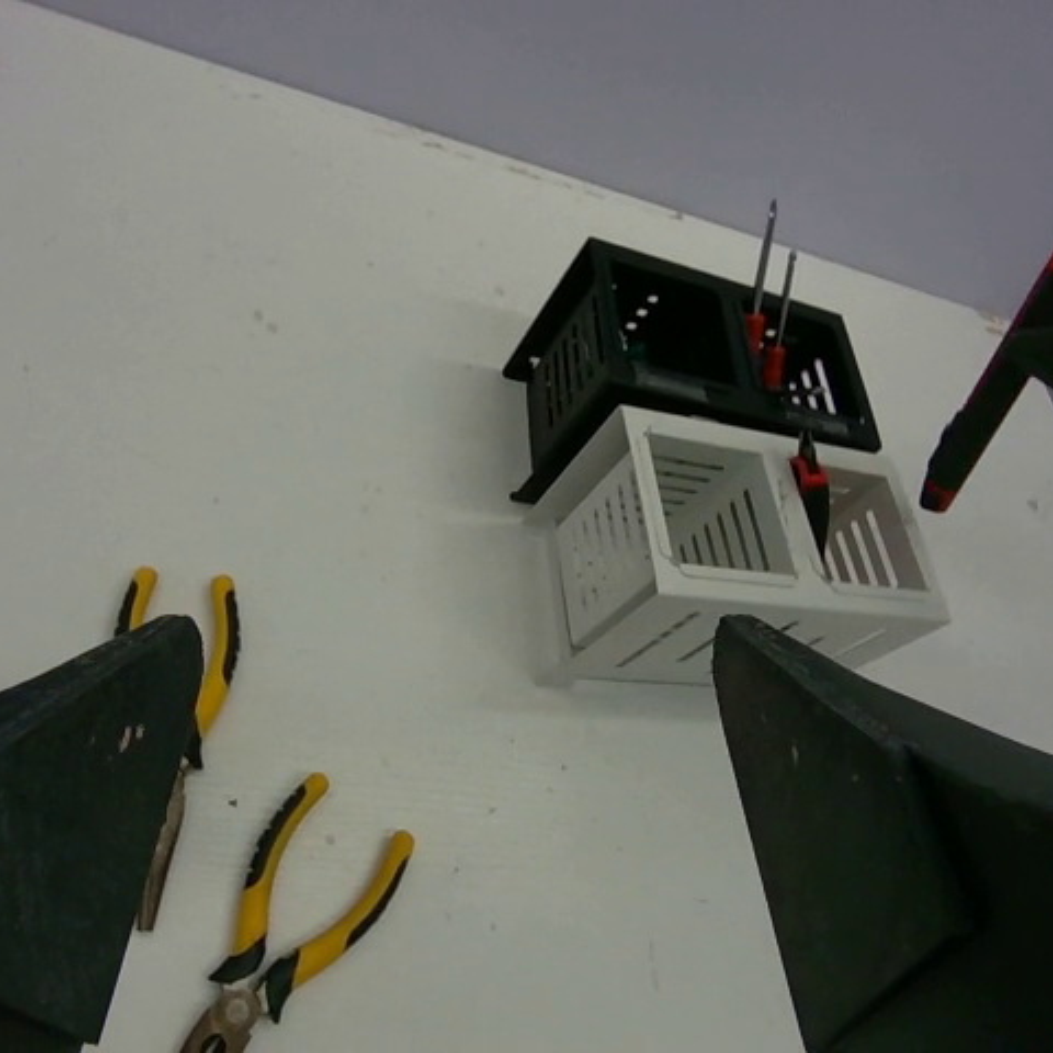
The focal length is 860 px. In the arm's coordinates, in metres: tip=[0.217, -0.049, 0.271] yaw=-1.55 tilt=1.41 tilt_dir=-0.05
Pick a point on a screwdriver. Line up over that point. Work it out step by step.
Screwdriver: at (1049, 301)
Going straight down, the gripper lands at: (240, 869)
Gap right in the image ≈ 0.278 m
Gap up in the image ≈ 0.206 m
Image right, in the arm's axes = (cos(yaw), sin(yaw)) = (cos(-1.55), sin(-1.55)) = (0.021, -1.000)
Image up, in the arm's axes = (-sin(yaw), cos(yaw)) = (1.000, 0.021)
Move = gap right · image right + gap up · image up = 0.278 · (0.021, -1.000) + 0.206 · (1.000, 0.021) = (0.212, -0.274) m
Goal = tip + move = (0.217, -0.049) + (0.212, -0.274) = (0.429, -0.323) m
Length of the move = √(0.212² + (-0.274)²) = 0.346 m
Already lined up (within 0.02 m)? 0.346 ≥ 0.02, so no
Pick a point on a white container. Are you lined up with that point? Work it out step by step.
White container: at (637, 521)
Going straight down, the gripper lands at: (240, 869)
Gap right in the image ≈ 0.150 m
Gap up in the image ≈ 0.148 m
Image right, in the arm's axes = (cos(yaw), sin(yaw)) = (cos(-1.55), sin(-1.55)) = (0.021, -1.000)
Image up, in the arm's axes = (-sin(yaw), cos(yaw)) = (1.000, 0.021)
Move = gap right · image right + gap up · image up = 0.150 · (0.021, -1.000) + 0.148 · (1.000, 0.021) = (0.151, -0.147) m
Goal = tip + move = (0.217, -0.049) + (0.151, -0.147) = (0.368, -0.196) m
Length of the move = √(0.151² + (-0.147)²) = 0.211 m
Lined up (within 0.02 m)? 0.211 ≥ 0.02, so no
